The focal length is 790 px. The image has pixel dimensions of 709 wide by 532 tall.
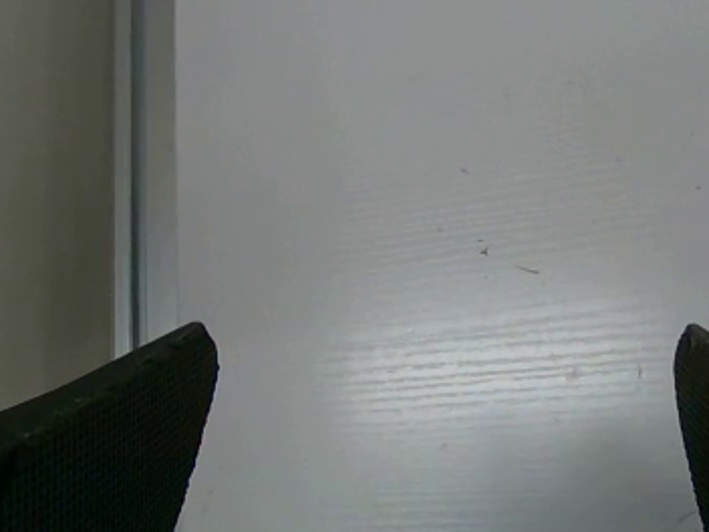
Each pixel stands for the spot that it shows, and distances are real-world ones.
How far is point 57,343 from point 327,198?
164mm

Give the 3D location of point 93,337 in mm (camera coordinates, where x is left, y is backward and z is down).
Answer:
(134, -436, 37)

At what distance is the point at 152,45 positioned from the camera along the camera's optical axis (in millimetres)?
451

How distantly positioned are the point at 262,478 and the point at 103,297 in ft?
0.442

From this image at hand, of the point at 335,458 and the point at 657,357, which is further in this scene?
the point at 335,458

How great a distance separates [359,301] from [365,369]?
1.29 inches

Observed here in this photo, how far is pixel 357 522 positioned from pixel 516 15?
10.11 inches

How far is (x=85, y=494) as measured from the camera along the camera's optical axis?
106mm

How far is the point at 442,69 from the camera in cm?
39.5

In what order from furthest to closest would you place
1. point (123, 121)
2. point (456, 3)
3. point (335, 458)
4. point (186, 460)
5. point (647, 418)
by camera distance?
point (123, 121) > point (456, 3) > point (335, 458) > point (647, 418) > point (186, 460)

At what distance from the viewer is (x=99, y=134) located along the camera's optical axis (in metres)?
0.458

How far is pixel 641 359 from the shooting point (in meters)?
0.342

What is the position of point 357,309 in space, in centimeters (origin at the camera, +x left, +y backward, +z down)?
(-0.2, -38.4, 2.1)

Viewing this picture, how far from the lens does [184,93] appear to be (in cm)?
43.2

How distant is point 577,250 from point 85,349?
0.258m

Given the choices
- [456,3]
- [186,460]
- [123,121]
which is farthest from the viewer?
[123,121]

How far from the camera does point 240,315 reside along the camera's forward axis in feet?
1.313

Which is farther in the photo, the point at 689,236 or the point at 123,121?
the point at 123,121

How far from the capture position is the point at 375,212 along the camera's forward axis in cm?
39.0

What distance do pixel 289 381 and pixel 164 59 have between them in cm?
19.2

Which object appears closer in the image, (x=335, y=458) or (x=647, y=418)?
(x=647, y=418)

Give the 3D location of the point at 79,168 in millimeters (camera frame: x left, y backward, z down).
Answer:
(149, -458, -54)

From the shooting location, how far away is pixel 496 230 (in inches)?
14.63
